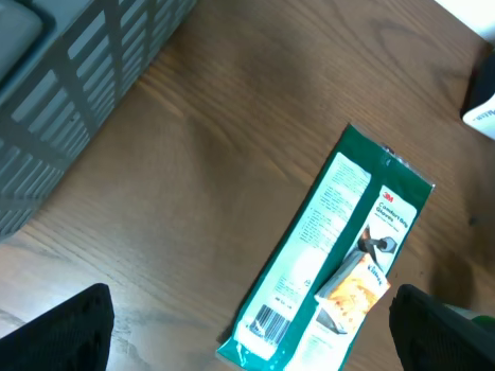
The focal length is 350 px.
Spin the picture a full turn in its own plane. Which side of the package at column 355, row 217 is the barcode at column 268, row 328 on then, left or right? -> left
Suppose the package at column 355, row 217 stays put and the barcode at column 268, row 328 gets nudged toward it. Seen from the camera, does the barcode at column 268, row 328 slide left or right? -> right
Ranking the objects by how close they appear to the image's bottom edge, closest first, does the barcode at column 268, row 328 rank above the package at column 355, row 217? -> yes
